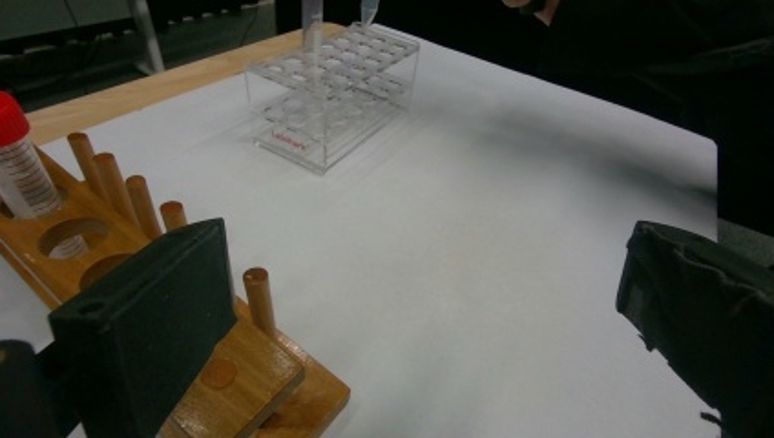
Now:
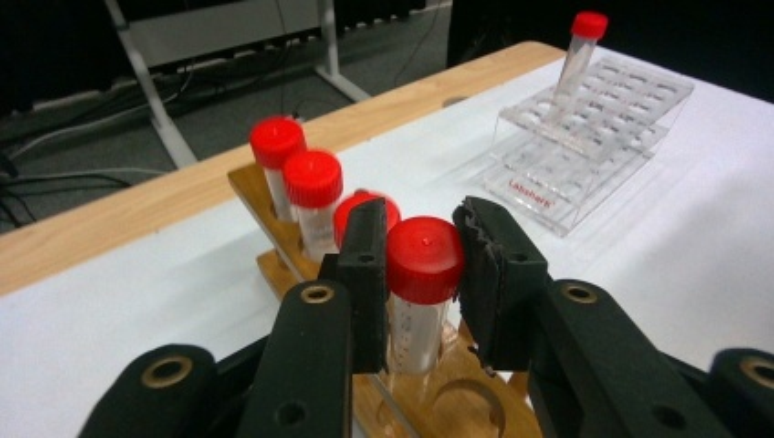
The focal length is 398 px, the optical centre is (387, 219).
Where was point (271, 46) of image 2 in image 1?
[74, 41]
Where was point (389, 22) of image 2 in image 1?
[220, 16]
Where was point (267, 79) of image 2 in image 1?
[74, 78]
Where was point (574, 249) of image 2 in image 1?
[330, 183]
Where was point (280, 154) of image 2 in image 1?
out of view
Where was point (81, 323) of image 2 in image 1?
out of view
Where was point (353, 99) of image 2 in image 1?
hidden
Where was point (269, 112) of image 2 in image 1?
hidden
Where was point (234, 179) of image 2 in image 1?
out of view
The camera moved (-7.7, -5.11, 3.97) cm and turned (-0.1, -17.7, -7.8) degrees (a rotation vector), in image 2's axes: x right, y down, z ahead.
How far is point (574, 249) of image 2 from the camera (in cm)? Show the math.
Match in image 1: (330, 183)
Lens distortion: small
With the camera's turn undone = (330, 183) rotated by (0.1, 17.7, 7.8) degrees = (459, 183)
Parallax in x = 459 - 574 = -115 px
Pixels from centre = 459 - 387 = 72 px
Depth = (focal length * move right - pixels from centre * move ahead) / parallax = (398 * (-7.7) - 72 * 3.97) / (-115) = (-3064.6 - 285.84) / (-115) = -3350.44 / (-115) = 29.1 cm
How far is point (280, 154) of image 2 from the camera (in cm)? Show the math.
Match in image 1: out of view, so can't triangulate
Depth: about 15.0 cm
